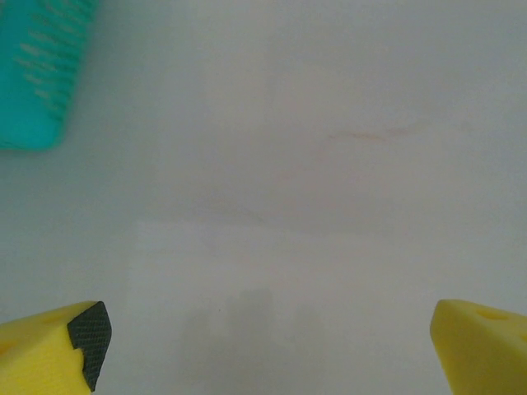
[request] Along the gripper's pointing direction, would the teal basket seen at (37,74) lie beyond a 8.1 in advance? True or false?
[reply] False
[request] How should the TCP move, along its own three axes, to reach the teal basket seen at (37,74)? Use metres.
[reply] The gripper should go 0.13 m to the left, 0.06 m up and 0.13 m forward.
